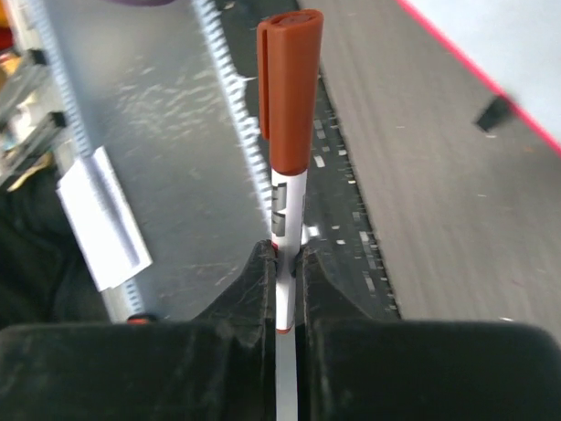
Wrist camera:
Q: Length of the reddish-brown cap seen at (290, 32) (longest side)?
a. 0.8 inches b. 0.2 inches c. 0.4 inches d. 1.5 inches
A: d
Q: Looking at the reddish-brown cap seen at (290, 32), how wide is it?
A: 0.5 inches
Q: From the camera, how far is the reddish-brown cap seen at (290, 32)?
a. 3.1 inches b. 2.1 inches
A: a
